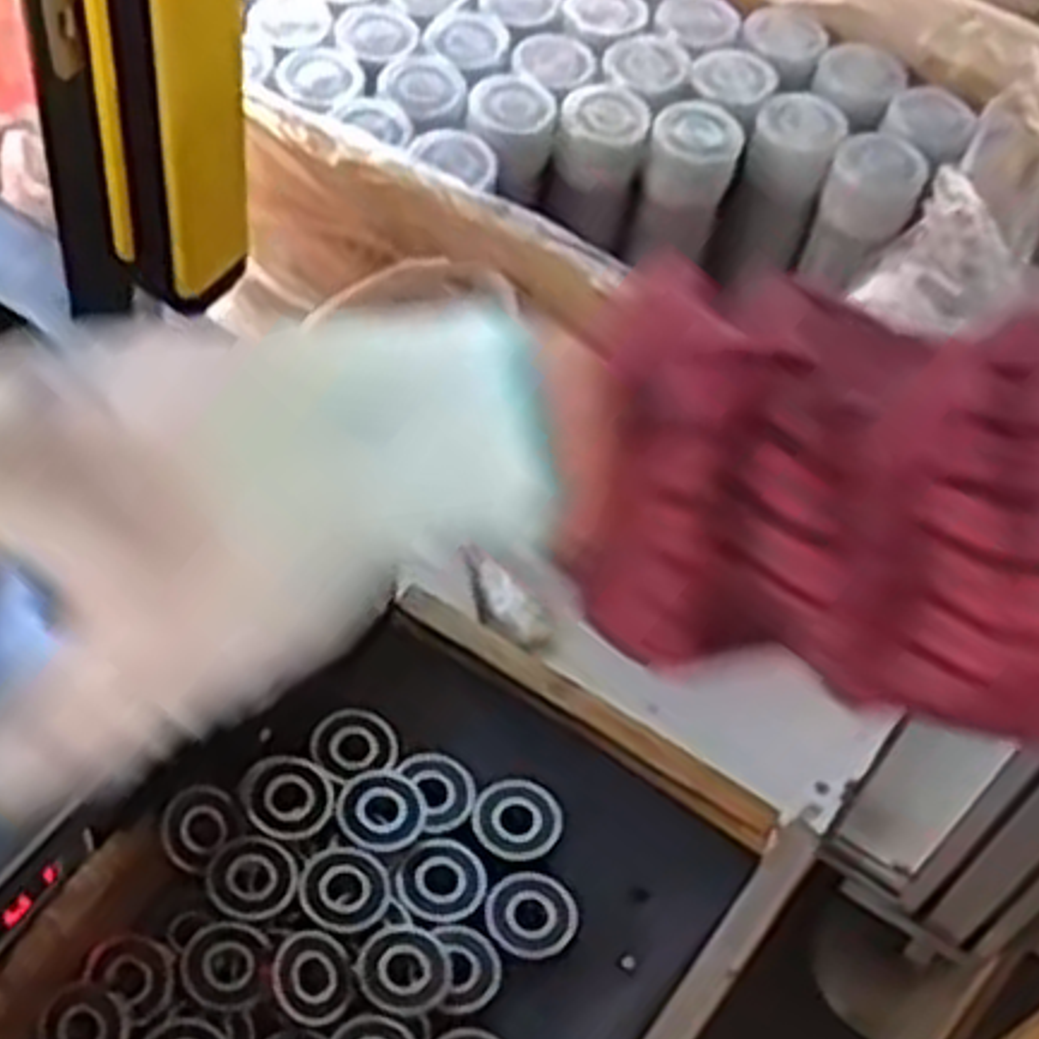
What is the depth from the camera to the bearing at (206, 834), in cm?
55.2
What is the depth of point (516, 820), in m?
0.559
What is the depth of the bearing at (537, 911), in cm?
54.4
